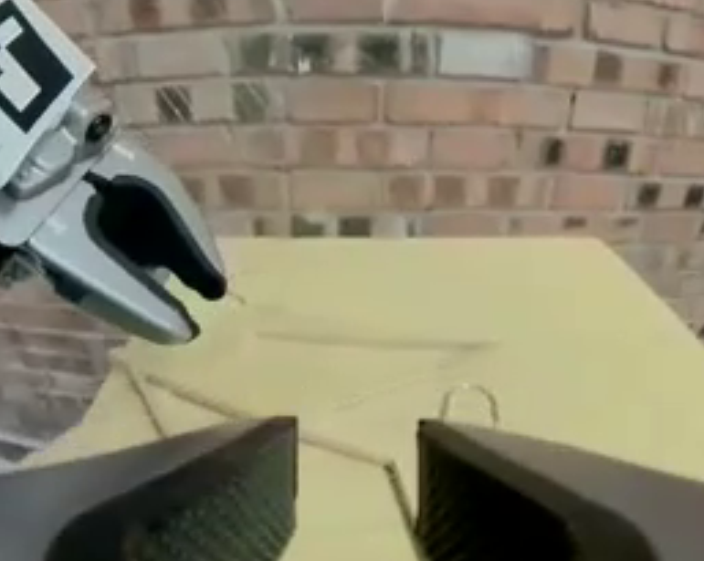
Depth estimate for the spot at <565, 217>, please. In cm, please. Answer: 55.7 cm
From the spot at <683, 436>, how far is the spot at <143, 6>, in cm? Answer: 69.1 cm
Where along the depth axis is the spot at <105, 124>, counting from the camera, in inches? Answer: 7.3 in
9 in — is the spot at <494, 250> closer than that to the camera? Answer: no
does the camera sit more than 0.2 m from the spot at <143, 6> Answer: yes
